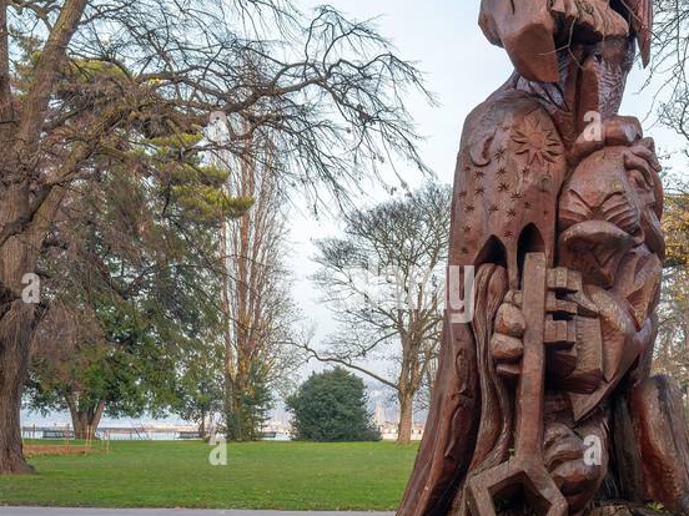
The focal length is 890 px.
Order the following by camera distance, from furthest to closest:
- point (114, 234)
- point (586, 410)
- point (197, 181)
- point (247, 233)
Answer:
point (247, 233), point (197, 181), point (114, 234), point (586, 410)

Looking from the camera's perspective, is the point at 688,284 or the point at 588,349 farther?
the point at 688,284

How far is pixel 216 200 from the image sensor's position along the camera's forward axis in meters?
43.4

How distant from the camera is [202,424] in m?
52.0

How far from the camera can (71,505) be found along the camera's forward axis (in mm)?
15404

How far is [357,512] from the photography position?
14941 millimetres

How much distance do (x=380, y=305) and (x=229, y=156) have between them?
2740 centimetres

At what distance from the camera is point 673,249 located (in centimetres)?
1963

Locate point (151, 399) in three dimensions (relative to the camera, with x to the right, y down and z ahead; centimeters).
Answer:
(-916, 684, 4288)

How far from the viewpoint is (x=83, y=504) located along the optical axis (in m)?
15.6

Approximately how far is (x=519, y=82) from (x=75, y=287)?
726 inches

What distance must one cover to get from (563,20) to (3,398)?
1673 cm

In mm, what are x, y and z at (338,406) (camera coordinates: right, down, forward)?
(-265, 8292, 48864)

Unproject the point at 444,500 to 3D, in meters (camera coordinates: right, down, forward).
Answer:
(0.89, 2.14, 7.63)

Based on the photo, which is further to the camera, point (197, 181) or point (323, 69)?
point (197, 181)

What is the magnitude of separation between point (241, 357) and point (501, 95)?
38.8 m

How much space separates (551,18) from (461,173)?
1461 millimetres

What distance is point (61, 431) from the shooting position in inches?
2297

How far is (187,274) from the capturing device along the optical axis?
27.1 m

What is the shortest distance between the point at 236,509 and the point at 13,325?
25.4ft

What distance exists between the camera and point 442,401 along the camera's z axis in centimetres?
761

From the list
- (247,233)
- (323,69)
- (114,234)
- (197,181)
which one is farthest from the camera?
(247,233)
